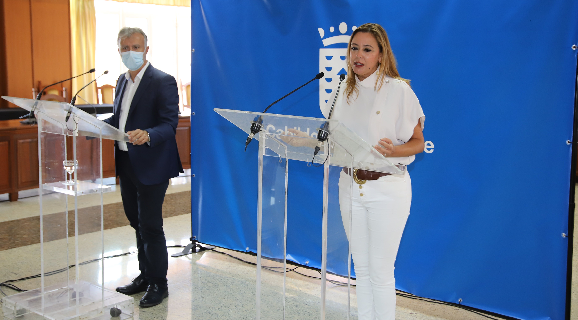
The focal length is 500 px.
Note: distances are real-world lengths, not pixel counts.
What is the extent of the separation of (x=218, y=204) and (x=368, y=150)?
2271mm

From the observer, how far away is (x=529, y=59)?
2633mm

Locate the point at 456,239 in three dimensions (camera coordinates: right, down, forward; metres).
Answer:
(0.98, 0.47, 2.93)

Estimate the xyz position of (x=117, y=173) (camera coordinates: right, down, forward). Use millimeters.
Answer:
(-1038, 83, 2977)

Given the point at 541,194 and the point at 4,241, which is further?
the point at 4,241

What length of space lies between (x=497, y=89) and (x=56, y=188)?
8.13 ft

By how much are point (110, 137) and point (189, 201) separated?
3.23 meters

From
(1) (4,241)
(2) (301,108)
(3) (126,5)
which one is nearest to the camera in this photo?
(2) (301,108)

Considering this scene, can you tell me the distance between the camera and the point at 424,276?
10.1 ft

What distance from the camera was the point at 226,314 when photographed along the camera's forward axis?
2924 millimetres

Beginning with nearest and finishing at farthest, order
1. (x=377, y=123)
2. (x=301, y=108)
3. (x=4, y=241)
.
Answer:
1. (x=377, y=123)
2. (x=301, y=108)
3. (x=4, y=241)

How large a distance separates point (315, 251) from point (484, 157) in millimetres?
1094

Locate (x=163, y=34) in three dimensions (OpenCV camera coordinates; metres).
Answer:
(-2.74, -2.72, 10.71)

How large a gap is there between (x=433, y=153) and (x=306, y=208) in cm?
90

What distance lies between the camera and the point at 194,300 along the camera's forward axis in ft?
10.2

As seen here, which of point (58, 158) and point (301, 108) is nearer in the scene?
point (58, 158)

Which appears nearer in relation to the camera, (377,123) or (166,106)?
(377,123)

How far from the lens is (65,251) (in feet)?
8.88

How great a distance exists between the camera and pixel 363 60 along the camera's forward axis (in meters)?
2.08

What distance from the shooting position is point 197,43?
3.85 metres

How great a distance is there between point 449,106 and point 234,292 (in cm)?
178

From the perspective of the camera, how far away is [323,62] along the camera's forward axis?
3262mm

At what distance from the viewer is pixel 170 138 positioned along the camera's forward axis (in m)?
2.95
